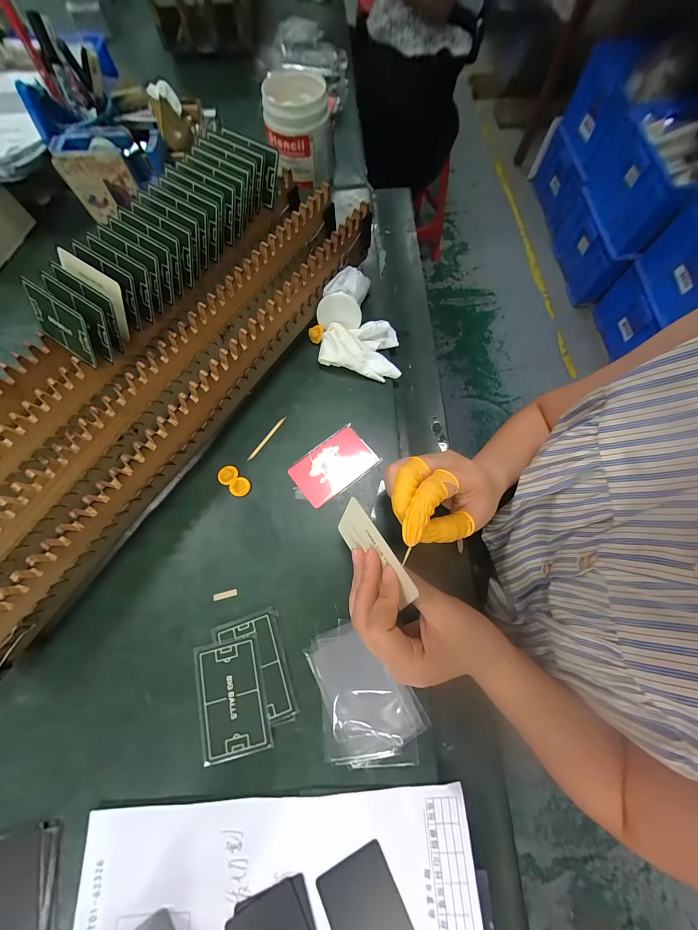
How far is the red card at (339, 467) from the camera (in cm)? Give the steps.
Endpoints: (299, 490), (363, 440)
Real size ≈ 8.8 cm
Apparent size = sqrt((363 - 299)^2 + (490 - 440)^2) = 81 px
Focal length ≈ 310 px
Depth = focal length * real size / apparent size = 310 * 8.8 / 81 = 33.7 cm
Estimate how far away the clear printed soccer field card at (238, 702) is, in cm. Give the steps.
Endpoints: (219, 643), (238, 759)
Real size ≈ 10.2 cm
Apparent size = sqrt((238 - 219)^2 + (759 - 643)^2) = 118 px
Depth = focal length * real size / apparent size = 310 * 10.2 / 118 = 26.8 cm
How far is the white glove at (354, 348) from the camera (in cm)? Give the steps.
Endpoints: (320, 344), (398, 344)
Real size ≈ 9.3 cm
Apparent size = 398 - 320 = 78 px
Depth = focal length * real size / apparent size = 310 * 9.3 / 78 = 37.0 cm
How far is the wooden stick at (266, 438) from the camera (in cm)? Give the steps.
Endpoints: (285, 416), (248, 461)
Real size ≈ 6.5 cm
Apparent size = sqrt((285 - 248)^2 + (461 - 416)^2) = 58 px
Depth = focal length * real size / apparent size = 310 * 6.5 / 58 = 34.7 cm
